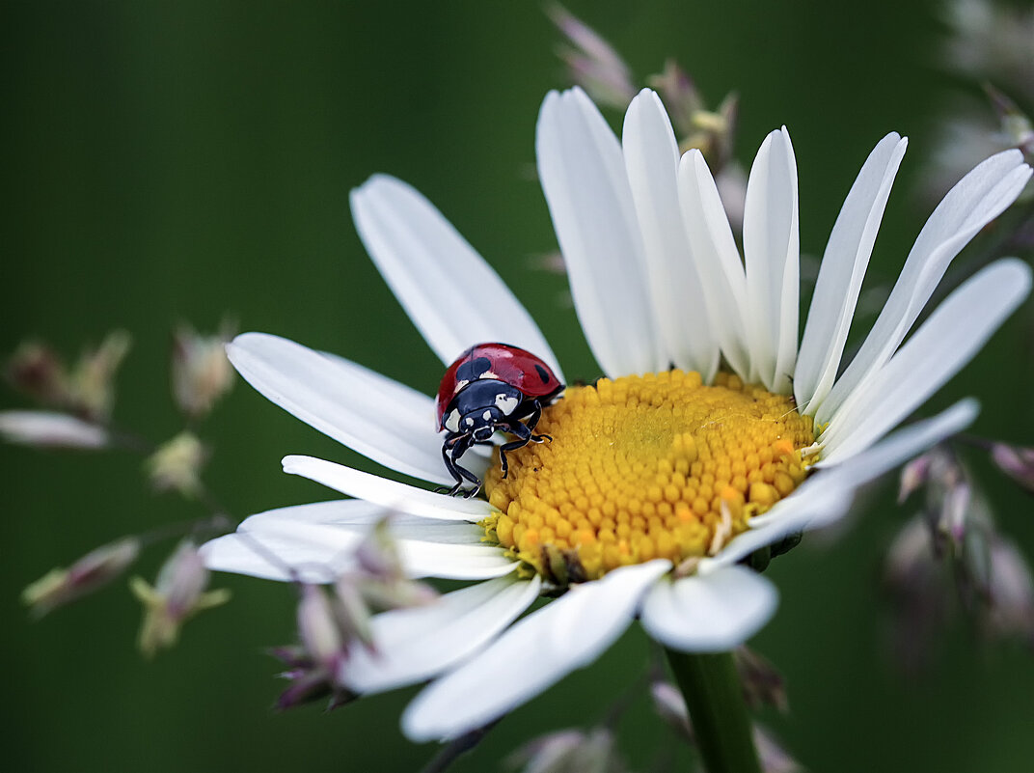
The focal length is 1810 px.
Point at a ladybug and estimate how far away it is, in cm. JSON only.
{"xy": [491, 403], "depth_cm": 8.8}
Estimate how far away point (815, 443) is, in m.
0.084
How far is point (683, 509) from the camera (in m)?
0.081
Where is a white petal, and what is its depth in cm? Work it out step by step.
Position in the image: (340, 540)
Opposite edges: (206, 543), (514, 562)
Span in pixels = sqrt((514 - 206)**2 + (562 - 543)**2) = 309 px
Actual span ~ 1.3 cm
Distance from the camera = focal length * actual span / span in pixels = 1810 * 1.3 / 309 = 7.6 cm
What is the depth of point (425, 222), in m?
0.096
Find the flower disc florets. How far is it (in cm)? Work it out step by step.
Position in the image: (645, 472)
Opposite edges: (484, 521), (809, 423)
Span in pixels = sqrt((809 - 484)**2 + (521 - 423)**2) = 339 px
Actual span ~ 1.6 cm
Distance from the camera = focal length * actual span / span in pixels = 1810 * 1.6 / 339 = 8.5 cm
